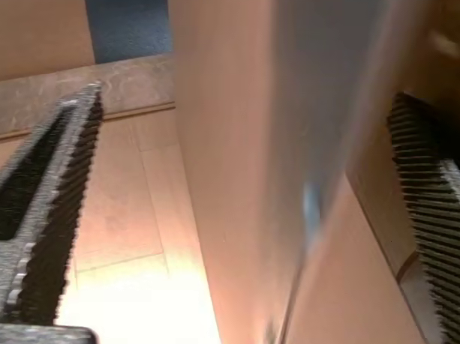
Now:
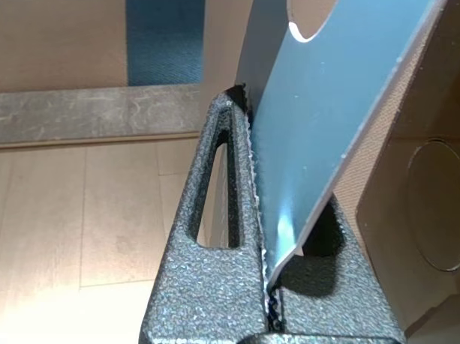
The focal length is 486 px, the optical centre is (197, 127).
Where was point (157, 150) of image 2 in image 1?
[135, 125]
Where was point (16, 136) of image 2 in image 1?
out of view
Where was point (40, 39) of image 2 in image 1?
out of view
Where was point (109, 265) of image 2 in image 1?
[102, 247]
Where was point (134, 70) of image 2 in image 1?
[100, 46]
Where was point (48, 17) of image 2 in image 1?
[2, 2]
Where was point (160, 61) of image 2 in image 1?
[125, 35]
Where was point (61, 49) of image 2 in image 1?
[20, 34]
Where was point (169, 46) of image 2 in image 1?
[133, 19]
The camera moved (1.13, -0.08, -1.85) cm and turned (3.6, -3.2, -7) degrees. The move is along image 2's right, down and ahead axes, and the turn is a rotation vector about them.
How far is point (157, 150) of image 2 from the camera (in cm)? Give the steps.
Match in image 1: (135, 125)
Lens distortion: small
Without the rotation = (135, 125) rotated by (-3.6, 3.2, 7) degrees = (161, 150)
Parallax in x = 161 - 157 = 4 px, too small to triangulate
Depth by eye: about 140.0 cm
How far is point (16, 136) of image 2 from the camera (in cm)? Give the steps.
Match in image 1: out of view, so can't triangulate
Depth by eye: about 140.6 cm
